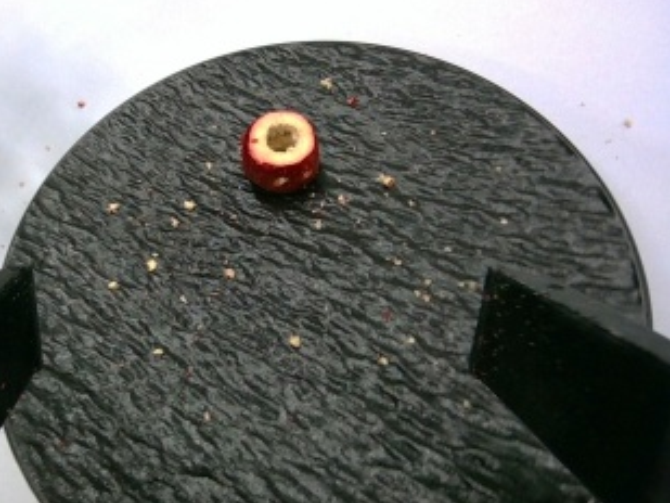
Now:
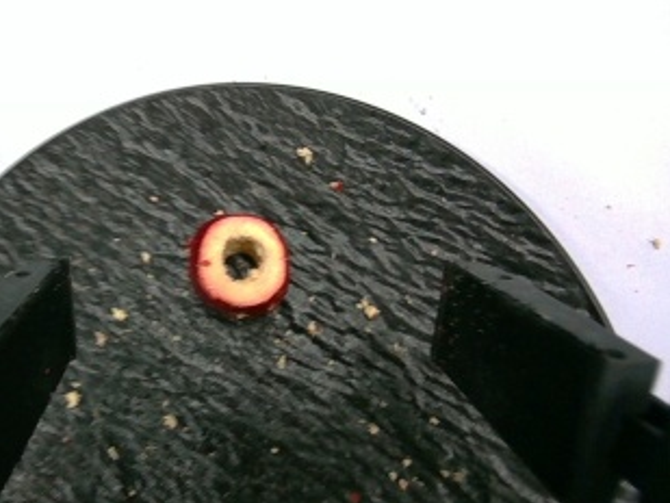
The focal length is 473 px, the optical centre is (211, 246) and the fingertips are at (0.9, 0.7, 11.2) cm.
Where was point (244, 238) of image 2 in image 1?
[282, 126]
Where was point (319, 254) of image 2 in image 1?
[341, 153]
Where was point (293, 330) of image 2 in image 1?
[326, 202]
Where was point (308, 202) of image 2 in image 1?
[329, 117]
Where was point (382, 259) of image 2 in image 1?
[393, 144]
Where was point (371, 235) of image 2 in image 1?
[382, 130]
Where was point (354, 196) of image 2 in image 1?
[366, 106]
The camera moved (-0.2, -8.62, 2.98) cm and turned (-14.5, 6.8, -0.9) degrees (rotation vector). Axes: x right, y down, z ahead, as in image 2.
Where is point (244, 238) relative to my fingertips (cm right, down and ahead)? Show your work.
Same point in image 1: (282, 126)
Lens distortion: small
Without the rotation = (282, 126) rotated by (14.5, -6.8, 0.9) degrees = (232, -10)
Shift in y = -10 − 238 = -248 px
Pixels from centre = -10 − 246 = -256 px
Depth = (focal length × move down − pixels from centre × move ahead) / shift = (473 × (-8.62) − (-256) × 2.98) / (-248) = (-4077.26 − (-762.88)) / (-248) = -3314.38 / (-248) = 13.4 cm
Right of the camera = (x − centre x) × depth / focal length = (244 − 211) × 13.4 / 473 = 0.9 cm
Down from the camera = (y − centre y) × depth / focal length = (238 − 246) × 13.4 / 473 = -0.2 cm
From the fingertips = (right, down, depth) − fingertips = (0.9, -0.2, 13.4) − (0.9, 0.7, 11.2) = (0.0, -0.9, 2.2) cm
Between the fingers? no
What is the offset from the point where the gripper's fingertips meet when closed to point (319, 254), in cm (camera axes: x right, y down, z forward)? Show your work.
Same point in image 1: (341, 153)
Lens distortion: small
Without the rotation = (341, 153) rotated by (14.5, -6.8, 0.9) degrees = (293, 25)
Shift in y = 25 − 254 = -229 px
Pixels from centre = 25 − 246 = -221 px
Depth = (focal length × move down − pixels from centre × move ahead) / shift = (473 × (-8.62) − (-221) × 2.98) / (-229) = (-4077.26 − (-658.58)) / (-229) = -3418.68 / (-229) = 14.9 cm
Right of the camera = (x − centre x) × depth / focal length = (319 − 211) × 14.9 / 473 = 3.4 cm
Down from the camera = (y − centre y) × depth / focal length = (254 − 246) × 14.9 / 473 = 0.3 cm
From the fingertips = (right, down, depth) − fingertips = (3.4, 0.3, 14.9) − (0.9, 0.7, 11.2) = (2.5, -0.4, 3.7) cm
Between the fingers? no
